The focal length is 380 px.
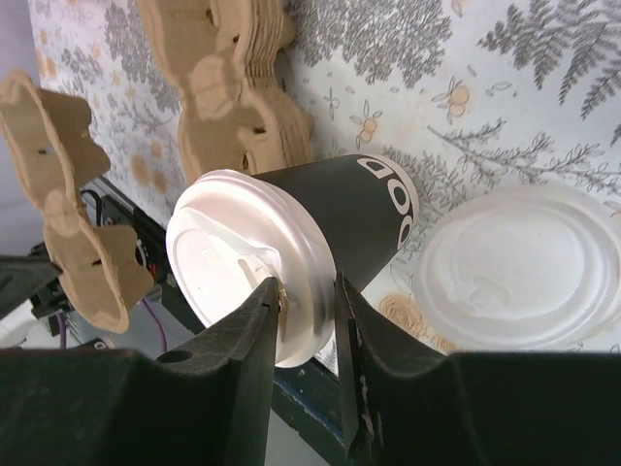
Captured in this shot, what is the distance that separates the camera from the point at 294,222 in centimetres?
13.6

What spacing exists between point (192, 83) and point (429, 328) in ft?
0.788

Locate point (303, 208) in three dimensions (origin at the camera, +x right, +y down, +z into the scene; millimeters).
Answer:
(-3, -11, 148)

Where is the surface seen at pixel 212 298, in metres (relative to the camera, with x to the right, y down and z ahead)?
(-0.043, 0.027, 0.169)

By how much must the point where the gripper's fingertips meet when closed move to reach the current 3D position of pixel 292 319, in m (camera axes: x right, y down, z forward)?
(-0.005, 0.012, -0.007)

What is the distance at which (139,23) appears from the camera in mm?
372

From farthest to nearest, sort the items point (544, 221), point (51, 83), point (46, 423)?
1. point (51, 83)
2. point (544, 221)
3. point (46, 423)

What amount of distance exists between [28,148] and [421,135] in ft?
1.054

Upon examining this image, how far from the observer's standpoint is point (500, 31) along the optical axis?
19.5 cm

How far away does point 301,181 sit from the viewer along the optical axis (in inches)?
6.67

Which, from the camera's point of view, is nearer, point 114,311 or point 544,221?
point 544,221

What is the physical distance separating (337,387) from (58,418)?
377mm

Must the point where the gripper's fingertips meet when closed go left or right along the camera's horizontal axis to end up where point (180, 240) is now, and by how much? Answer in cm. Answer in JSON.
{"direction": "left", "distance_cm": 5.4}

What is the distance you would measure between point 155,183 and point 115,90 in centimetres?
11.5

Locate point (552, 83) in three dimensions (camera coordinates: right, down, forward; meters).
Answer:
(0.121, -0.077, 0.189)

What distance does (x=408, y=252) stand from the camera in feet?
0.896

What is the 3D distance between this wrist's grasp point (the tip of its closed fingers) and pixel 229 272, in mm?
32

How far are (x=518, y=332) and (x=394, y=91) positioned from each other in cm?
16.0

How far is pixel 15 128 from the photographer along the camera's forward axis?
312 millimetres

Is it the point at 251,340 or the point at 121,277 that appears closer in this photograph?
the point at 251,340

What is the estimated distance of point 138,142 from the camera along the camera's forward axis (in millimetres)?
446

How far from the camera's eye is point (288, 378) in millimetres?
423

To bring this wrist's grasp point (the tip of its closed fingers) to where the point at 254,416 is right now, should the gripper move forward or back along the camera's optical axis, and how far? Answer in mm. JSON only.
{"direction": "back", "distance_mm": 70}

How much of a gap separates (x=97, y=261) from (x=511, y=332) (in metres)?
0.344

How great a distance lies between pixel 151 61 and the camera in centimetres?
38.0

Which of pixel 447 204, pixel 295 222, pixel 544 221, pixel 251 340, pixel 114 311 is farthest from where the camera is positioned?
pixel 114 311

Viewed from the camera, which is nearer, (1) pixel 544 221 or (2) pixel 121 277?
(1) pixel 544 221
